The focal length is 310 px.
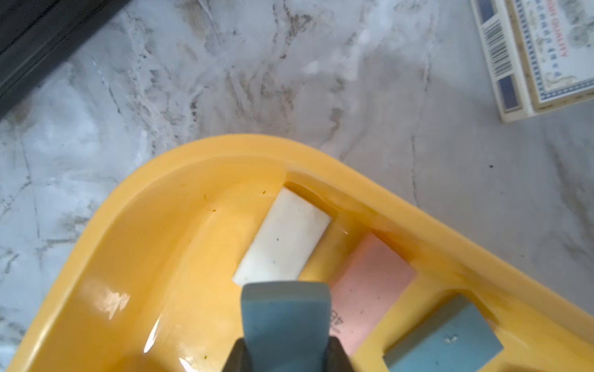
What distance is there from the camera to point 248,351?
8.7cm

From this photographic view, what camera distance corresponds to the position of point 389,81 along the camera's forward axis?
143 mm

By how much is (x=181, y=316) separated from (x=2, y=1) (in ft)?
0.423

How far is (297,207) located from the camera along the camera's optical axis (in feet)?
0.431

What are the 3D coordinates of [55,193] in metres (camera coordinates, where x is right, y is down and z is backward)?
(-0.117, 0.003, -0.147)

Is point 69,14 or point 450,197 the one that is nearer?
point 69,14

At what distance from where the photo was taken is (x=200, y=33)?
0.144m

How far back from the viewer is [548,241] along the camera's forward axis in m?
0.145

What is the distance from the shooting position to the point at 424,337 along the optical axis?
0.134m

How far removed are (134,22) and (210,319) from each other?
134 millimetres

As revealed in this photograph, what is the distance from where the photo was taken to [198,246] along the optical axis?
14.3cm

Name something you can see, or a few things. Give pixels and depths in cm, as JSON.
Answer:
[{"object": "white eraser", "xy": [282, 243], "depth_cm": 13.2}, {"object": "blue eraser", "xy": [284, 314], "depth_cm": 8.3}, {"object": "box", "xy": [99, 246], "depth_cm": 8.2}]

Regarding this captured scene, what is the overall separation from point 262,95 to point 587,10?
132 mm

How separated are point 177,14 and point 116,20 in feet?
0.098

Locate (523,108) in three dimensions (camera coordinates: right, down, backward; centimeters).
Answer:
(9.1, -2.9, -12.8)

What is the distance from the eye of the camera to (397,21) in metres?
0.142

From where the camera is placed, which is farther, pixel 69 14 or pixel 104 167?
pixel 104 167
